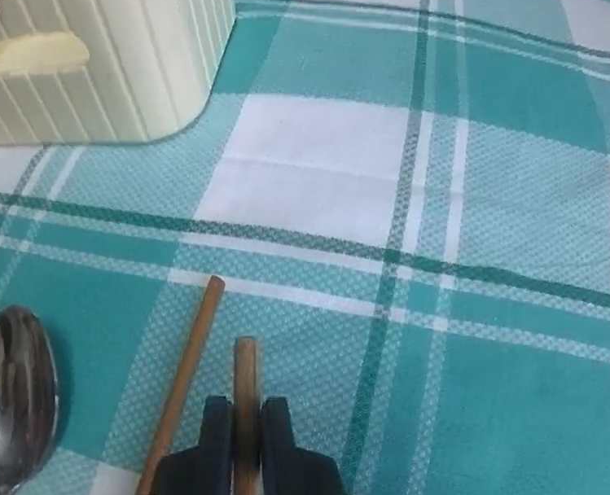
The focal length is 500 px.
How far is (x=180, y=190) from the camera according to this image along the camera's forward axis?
20.3 centimetres

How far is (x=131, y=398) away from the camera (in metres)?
0.157

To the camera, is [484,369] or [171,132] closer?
[484,369]

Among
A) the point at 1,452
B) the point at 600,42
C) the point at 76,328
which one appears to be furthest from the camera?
the point at 600,42

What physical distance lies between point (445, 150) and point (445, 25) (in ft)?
0.334

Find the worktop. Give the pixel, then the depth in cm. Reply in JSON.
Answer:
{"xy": [497, 204], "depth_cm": 19.5}

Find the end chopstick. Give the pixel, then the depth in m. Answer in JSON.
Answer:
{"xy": [248, 375], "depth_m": 0.130}

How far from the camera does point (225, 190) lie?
20.2 centimetres

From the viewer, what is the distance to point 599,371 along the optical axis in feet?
0.517

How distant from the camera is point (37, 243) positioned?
0.625 feet

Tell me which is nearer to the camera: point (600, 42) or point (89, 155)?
point (89, 155)

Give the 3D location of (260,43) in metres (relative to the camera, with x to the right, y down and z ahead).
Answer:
(-0.022, -0.110, 0.254)

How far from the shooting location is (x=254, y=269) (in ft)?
0.598

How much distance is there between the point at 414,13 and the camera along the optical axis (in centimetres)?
26.8

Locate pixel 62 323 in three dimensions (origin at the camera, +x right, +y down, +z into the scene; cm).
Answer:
(-9.1, 2.8, 17.1)

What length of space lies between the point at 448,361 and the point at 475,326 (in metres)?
0.017

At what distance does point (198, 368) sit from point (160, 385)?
0.046 feet

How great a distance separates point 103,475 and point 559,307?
17.3 cm

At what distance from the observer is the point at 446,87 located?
23.2 centimetres
